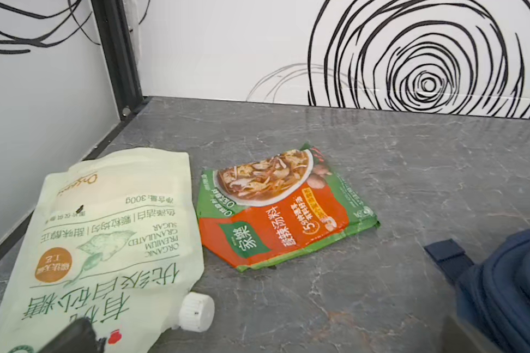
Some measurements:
The estimated width of the orange-green soup packet seen at (278, 206) is 14 cm.
Looking through the camera, the pale sugar pouch seen at (111, 259) is about 28 cm away.
The camera is separated from the orange-green soup packet seen at (278, 206) by 32 cm.
